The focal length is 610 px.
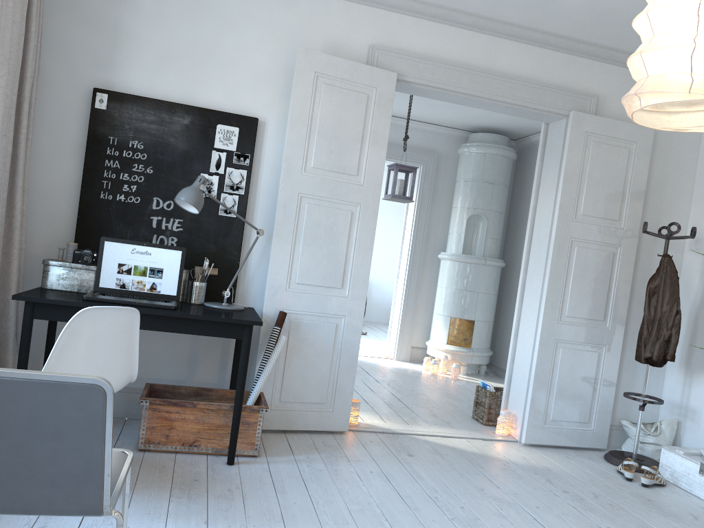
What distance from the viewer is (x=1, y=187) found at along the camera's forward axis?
9.80 ft

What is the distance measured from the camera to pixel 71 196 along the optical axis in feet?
11.7

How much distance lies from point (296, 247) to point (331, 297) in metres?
0.38

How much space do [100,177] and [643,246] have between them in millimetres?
3743

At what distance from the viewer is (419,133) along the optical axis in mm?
7188

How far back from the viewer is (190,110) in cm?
363

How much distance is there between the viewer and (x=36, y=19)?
130 inches

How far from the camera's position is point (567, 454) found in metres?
4.19

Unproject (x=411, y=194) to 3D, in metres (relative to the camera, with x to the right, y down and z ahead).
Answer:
(0.53, -0.72, 5.46)

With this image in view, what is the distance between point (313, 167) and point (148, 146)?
974mm

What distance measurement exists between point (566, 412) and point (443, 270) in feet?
9.59

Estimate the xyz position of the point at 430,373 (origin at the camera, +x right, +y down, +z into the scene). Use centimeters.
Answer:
(84, 106, 658)

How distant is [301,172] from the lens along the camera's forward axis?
3704 mm

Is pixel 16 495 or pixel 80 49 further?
pixel 80 49

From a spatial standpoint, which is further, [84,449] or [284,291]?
[284,291]

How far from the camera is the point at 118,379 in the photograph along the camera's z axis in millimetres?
2555

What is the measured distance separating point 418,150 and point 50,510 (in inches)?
245

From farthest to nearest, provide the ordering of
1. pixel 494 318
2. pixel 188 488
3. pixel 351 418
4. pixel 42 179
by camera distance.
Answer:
1. pixel 494 318
2. pixel 351 418
3. pixel 42 179
4. pixel 188 488

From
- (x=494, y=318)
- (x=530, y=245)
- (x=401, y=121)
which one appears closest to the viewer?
(x=530, y=245)

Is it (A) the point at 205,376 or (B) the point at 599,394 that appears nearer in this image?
(A) the point at 205,376

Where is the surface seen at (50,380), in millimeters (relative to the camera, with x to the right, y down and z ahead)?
(-672, 235, 1359)

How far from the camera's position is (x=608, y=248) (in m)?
4.32

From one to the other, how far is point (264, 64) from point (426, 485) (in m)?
2.65
